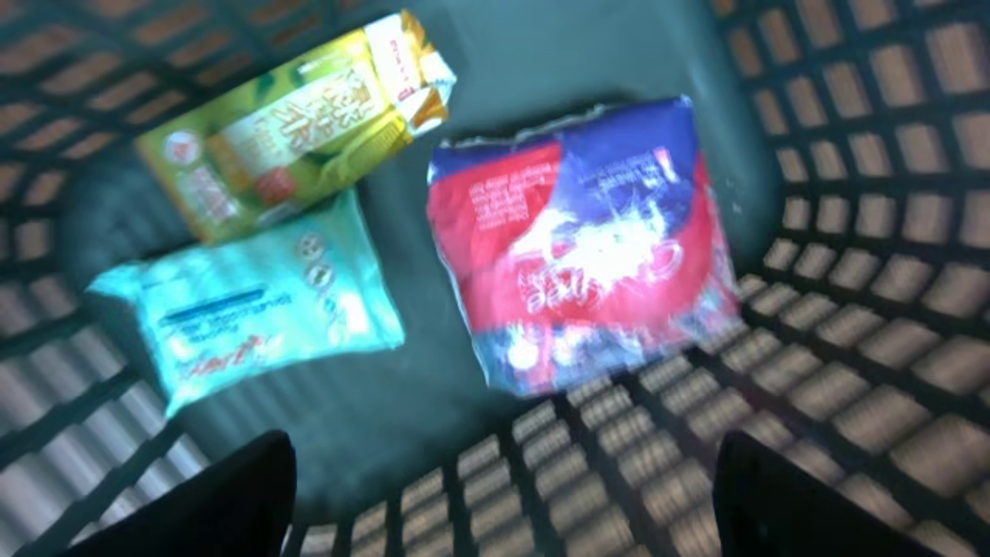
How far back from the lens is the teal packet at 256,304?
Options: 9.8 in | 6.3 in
9.8 in
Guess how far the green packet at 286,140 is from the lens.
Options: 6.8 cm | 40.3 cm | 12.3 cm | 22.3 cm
22.3 cm
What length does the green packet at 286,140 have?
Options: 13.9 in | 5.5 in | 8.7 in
5.5 in
